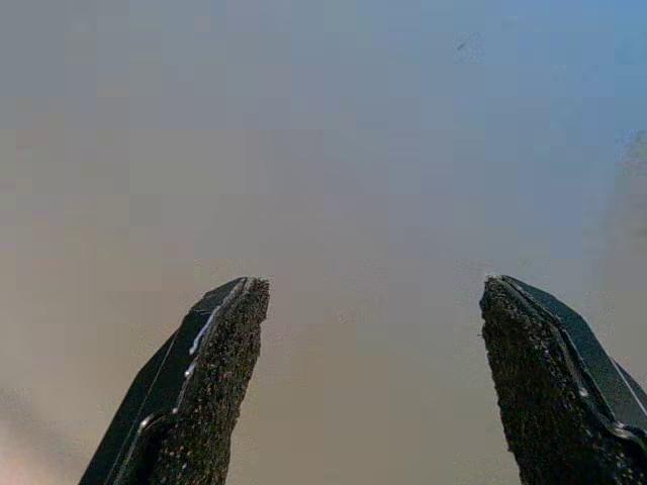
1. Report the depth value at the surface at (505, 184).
24.9 centimeters
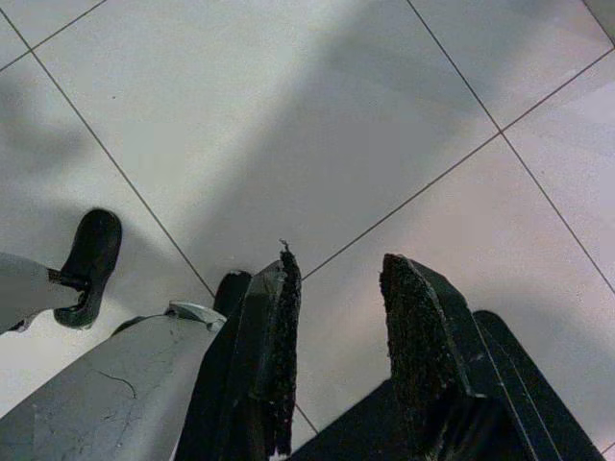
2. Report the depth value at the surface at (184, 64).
66.6 centimeters
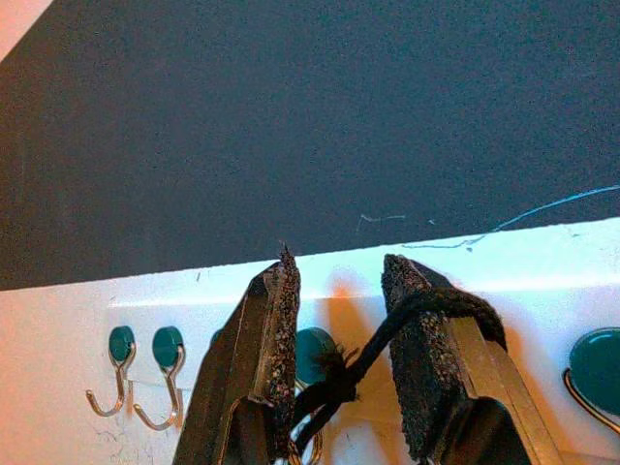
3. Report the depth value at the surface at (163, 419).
20.7 centimeters
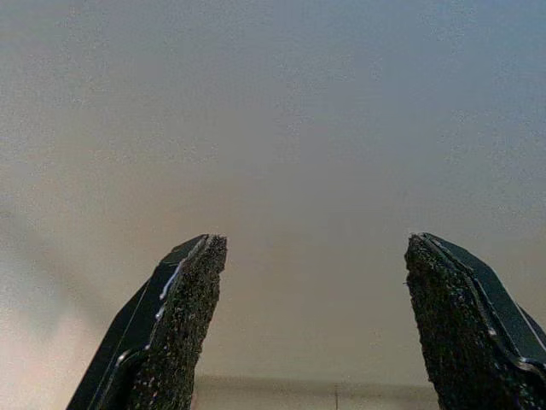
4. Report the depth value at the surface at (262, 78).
24.8 centimeters
